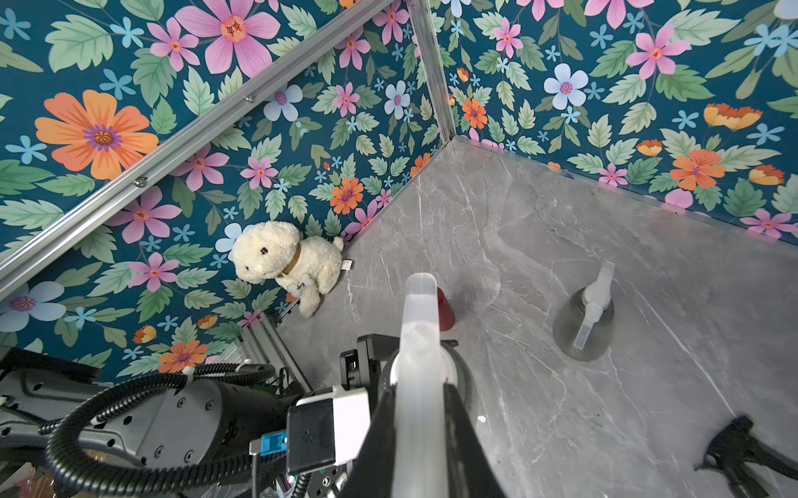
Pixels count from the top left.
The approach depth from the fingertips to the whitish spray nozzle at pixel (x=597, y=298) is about 21 cm.
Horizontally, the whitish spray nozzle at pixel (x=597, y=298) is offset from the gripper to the right.
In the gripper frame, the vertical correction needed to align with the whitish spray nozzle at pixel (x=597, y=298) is 12 cm down.
